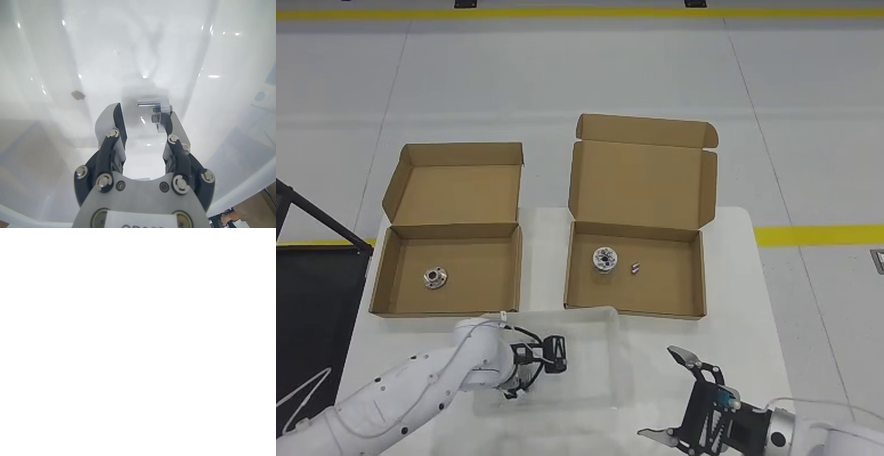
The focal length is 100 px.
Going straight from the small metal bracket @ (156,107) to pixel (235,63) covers 4.1 inches.
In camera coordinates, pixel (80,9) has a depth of 3.0 inches.
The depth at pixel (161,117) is 4.6 inches.
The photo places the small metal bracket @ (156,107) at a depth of 4.7 inches.
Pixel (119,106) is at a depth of 4.7 inches.
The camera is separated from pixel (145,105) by 4.7 inches.
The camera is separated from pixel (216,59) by 4.2 inches.
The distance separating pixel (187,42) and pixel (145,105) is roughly 2.9 inches.
